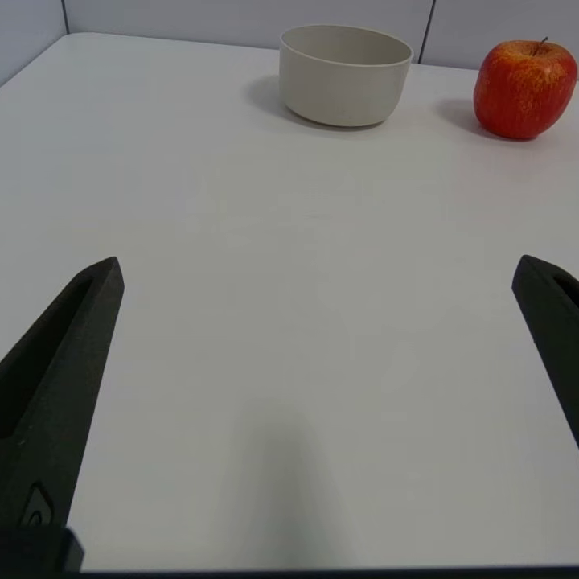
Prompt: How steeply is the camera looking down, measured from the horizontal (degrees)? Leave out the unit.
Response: 41

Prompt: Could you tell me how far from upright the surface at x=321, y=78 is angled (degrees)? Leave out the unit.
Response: 8

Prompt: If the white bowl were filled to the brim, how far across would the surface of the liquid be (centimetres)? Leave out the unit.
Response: 11

